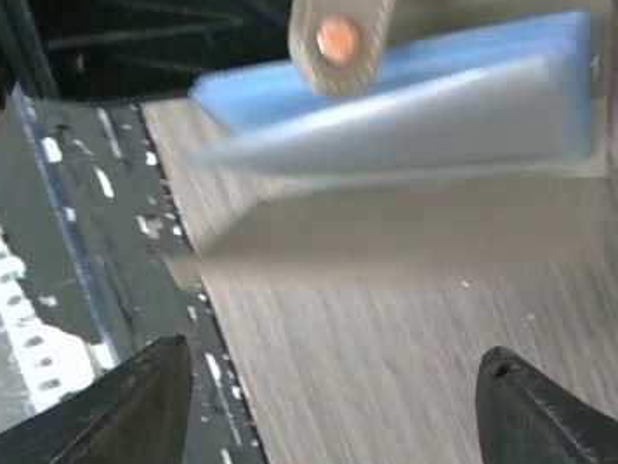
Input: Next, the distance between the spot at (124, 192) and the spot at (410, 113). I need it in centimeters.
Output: My estimate is 18.0 centimeters.
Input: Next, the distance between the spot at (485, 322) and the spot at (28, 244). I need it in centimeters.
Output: My estimate is 21.8 centimeters.
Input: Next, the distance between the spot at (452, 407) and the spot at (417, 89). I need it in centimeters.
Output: My estimate is 13.1 centimeters.
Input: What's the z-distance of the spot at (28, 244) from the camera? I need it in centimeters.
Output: That's 35.3 centimeters.
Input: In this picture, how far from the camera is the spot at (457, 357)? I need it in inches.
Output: The spot at (457, 357) sits about 9.9 inches away.
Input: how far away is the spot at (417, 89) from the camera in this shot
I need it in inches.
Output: About 6.6 inches from the camera.
